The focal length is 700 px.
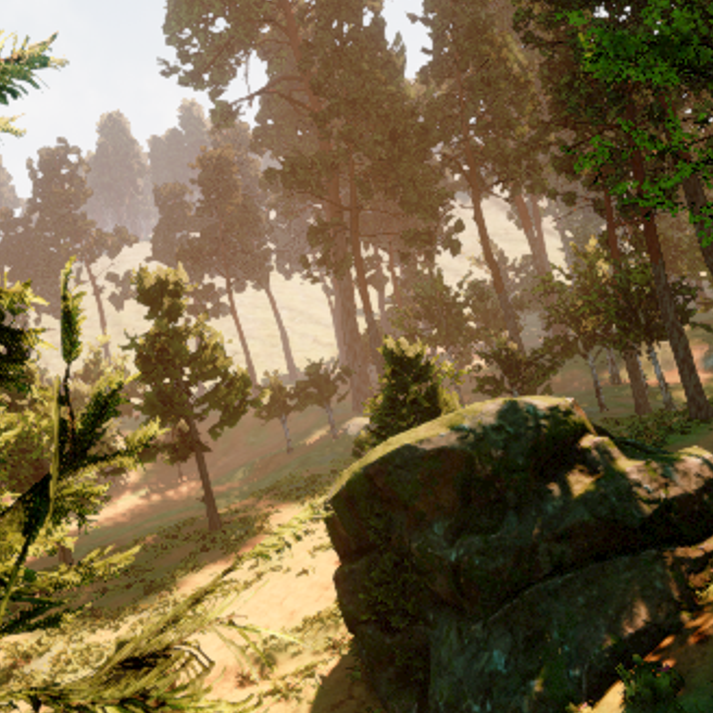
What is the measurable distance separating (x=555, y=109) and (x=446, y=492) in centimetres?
2900

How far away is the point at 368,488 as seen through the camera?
1367 centimetres

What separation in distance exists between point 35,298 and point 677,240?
223 ft

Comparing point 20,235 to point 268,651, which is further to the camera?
point 20,235

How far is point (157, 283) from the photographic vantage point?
29.4 metres

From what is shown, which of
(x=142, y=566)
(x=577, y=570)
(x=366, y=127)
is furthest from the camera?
(x=366, y=127)

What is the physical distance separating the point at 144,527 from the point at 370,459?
93.2 feet

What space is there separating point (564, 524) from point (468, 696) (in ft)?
10.0

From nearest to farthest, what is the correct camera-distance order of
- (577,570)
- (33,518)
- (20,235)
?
(33,518)
(577,570)
(20,235)

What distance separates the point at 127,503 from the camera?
48.9 metres

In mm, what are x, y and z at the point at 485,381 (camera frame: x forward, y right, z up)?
(33935, 6193, -987)

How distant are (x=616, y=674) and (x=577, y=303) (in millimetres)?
31456

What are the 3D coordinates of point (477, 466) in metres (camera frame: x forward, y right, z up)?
(12.67, 2.12, -1.84)

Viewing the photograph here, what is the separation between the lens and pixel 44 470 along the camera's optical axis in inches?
1165

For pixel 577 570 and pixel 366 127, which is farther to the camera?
pixel 366 127

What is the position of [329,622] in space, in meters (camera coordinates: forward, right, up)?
(19.65, -0.72, -6.84)

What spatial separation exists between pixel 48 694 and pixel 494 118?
46081 mm

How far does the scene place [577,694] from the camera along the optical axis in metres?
11.1

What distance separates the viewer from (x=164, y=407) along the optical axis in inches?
1094

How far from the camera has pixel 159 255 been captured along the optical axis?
74.4 metres

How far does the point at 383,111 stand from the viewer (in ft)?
140

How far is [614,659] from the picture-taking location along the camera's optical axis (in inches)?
437
